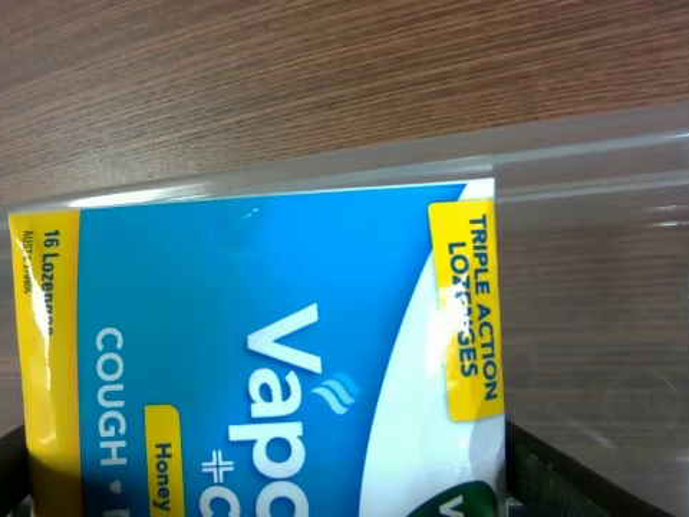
end effector tip to the container @ (622, 184) distance: 0.14 meters
